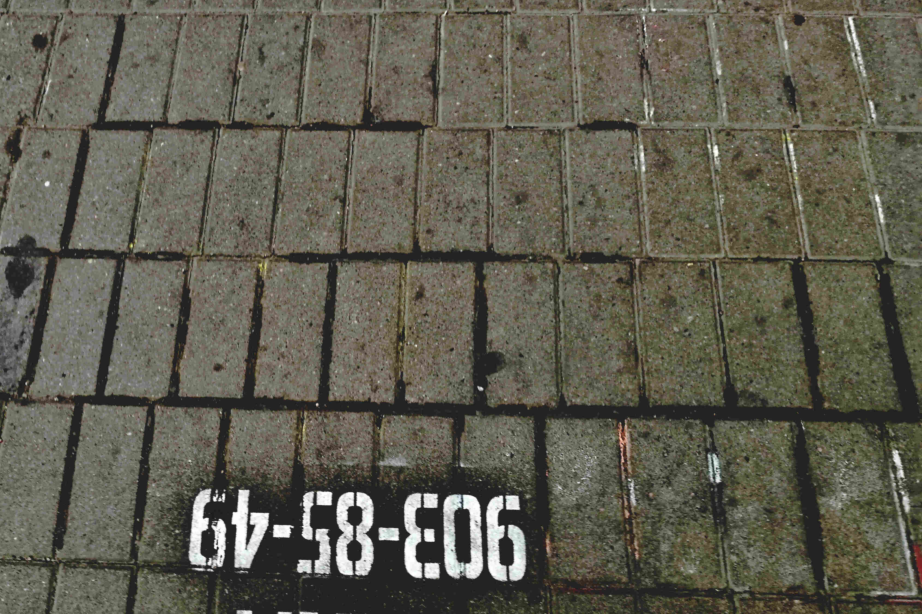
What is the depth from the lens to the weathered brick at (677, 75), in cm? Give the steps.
Opposite edges: (676, 16), (685, 120)
Actual size across the line of sight ≈ 16.6 cm
Size in the image = sqrt((685 - 676)^2 + (120 - 16)^2) = 104 px
Focal length ≈ 840 px
Distance = focal length * actual size / size in the image = 840 * 16.6 / 104 = 134.1 cm
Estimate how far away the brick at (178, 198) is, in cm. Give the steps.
Opposite edges: (182, 130), (165, 251)
Actual size across the line of sight ≈ 18.5 cm
Size in the image = sqrt((182 - 165)^2 + (251 - 130)^2) = 122 px
Distance = focal length * actual size / size in the image = 840 * 18.5 / 122 = 127.4 cm
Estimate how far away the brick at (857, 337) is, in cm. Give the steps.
Opposite edges: (842, 263), (861, 409)
Actual size across the line of sight ≈ 20.4 cm
Size in the image = sqrt((861 - 842)^2 + (409 - 263)^2) = 147 px
Distance = focal length * actual size / size in the image = 840 * 20.4 / 147 = 116.6 cm
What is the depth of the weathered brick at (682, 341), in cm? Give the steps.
Opposite edges: (676, 262), (686, 404)
Actual size across the line of sight ≈ 19.3 cm
Size in the image = sqrt((686 - 676)^2 + (404 - 262)^2) = 142 px
Distance = focal length * actual size / size in the image = 840 * 19.3 / 142 = 114.2 cm
